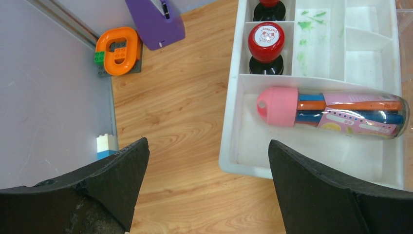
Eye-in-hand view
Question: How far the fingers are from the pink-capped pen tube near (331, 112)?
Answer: about 0.131 metres

